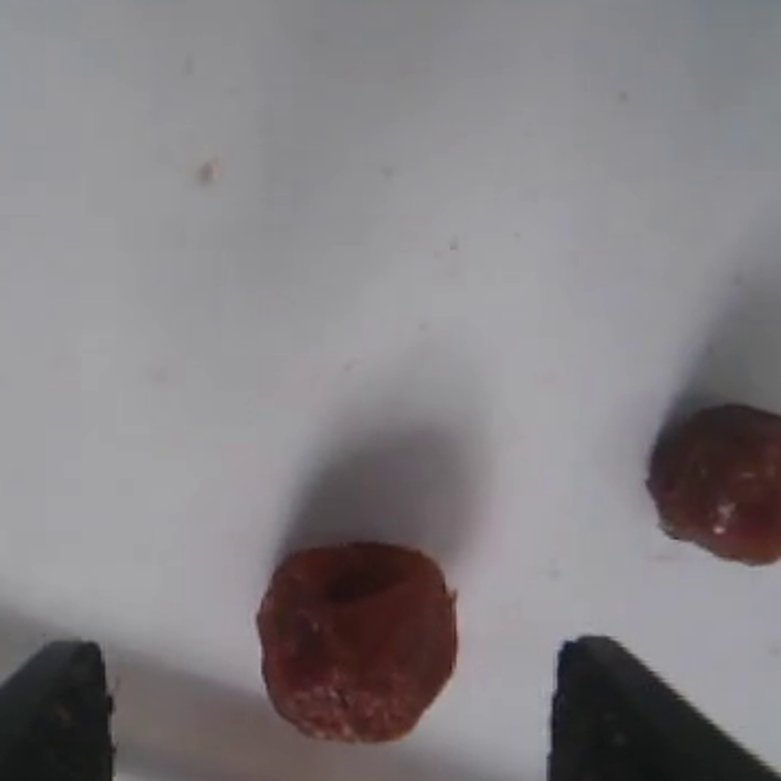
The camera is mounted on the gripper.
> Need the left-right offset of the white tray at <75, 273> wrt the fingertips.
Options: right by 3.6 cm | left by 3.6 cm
left by 3.6 cm
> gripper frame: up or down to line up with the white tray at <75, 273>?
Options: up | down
up
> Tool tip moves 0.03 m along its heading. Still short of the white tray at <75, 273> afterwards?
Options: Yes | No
Yes
